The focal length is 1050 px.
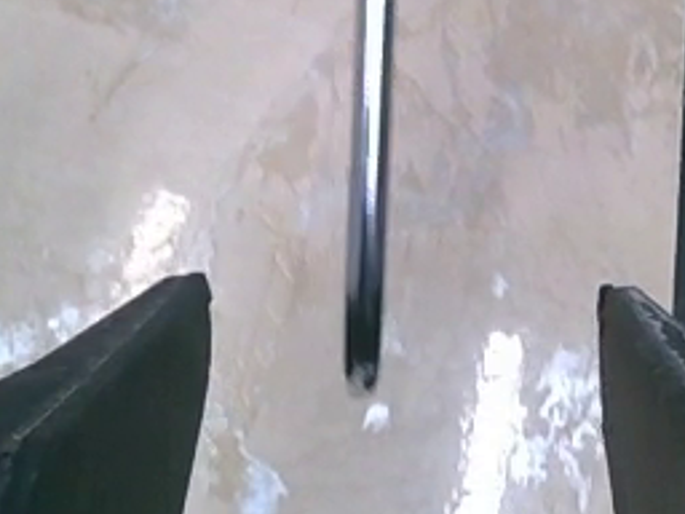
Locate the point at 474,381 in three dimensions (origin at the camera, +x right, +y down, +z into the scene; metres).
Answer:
(0.049, 0.044, 0.383)

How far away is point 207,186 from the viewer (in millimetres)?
398

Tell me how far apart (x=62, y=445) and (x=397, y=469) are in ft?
0.915

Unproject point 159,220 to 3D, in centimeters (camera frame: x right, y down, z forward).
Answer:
(-6.6, -1.4, 39.0)

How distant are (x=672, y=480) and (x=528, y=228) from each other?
1.044ft

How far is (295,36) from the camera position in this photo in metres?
0.431

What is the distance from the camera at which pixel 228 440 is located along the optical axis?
362 millimetres

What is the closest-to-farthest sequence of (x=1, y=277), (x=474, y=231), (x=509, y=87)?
(x=1, y=277) → (x=474, y=231) → (x=509, y=87)

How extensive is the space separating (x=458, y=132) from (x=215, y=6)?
0.372 ft

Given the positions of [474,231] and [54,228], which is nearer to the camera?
[54,228]

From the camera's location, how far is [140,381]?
0.119 m

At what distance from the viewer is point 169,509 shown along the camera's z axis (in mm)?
135

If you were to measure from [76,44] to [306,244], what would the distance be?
0.121 metres

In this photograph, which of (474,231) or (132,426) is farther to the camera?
(474,231)

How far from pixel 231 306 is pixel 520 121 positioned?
14.5 centimetres

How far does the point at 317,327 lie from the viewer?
0.382 meters

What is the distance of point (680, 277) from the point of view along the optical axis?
416 millimetres

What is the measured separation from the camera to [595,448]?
1.247 ft

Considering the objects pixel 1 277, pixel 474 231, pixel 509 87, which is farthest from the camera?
pixel 509 87

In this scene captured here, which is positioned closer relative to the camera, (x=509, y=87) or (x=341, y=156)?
(x=341, y=156)

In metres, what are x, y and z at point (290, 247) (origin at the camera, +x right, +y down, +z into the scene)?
(-0.019, -0.004, 0.393)

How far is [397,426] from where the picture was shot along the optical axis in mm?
372

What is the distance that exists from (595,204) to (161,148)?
174mm
